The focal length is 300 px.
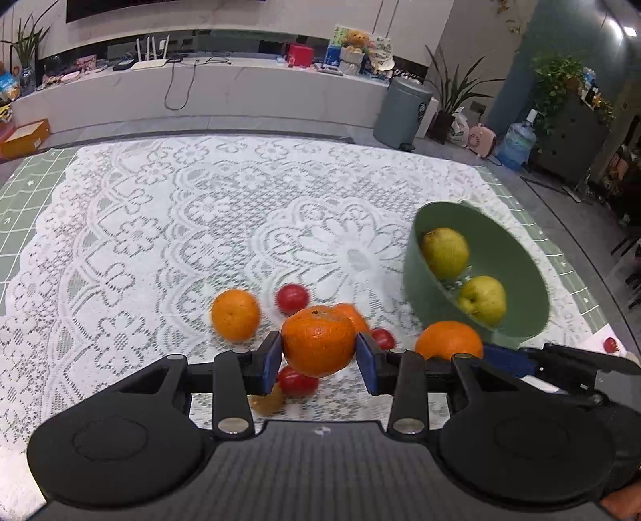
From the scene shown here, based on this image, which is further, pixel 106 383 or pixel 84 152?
pixel 84 152

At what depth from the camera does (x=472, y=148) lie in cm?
203.1

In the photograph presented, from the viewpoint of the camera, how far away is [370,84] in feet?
5.027

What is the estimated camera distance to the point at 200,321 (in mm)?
267

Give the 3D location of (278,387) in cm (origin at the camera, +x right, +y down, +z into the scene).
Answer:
(-3.5, 9.7, 22.6)

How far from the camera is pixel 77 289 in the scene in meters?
0.245

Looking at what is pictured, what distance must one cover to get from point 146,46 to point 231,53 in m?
0.545

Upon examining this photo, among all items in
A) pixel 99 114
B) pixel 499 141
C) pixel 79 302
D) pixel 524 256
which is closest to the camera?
pixel 79 302

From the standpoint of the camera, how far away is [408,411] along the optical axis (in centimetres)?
6.7

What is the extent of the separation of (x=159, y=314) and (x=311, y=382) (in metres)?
0.161

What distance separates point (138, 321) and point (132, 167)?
0.961 ft

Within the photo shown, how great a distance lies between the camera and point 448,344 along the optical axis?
0.561 ft

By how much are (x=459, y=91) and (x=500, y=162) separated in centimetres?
81.5

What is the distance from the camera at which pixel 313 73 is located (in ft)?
4.663

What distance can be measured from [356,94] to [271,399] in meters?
1.787

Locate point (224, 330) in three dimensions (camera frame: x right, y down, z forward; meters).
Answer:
(-0.083, 0.054, 0.244)

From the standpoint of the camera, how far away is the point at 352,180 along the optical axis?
0.488 m

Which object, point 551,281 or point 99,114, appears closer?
point 551,281

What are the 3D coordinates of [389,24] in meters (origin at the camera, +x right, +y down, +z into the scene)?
(0.439, -1.573, 1.420)

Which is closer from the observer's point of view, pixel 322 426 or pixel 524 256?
pixel 322 426

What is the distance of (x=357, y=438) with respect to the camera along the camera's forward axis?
5.7 centimetres

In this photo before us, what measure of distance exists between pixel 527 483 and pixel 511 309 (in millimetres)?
368

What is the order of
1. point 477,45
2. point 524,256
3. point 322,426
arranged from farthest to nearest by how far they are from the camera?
point 477,45 > point 524,256 > point 322,426
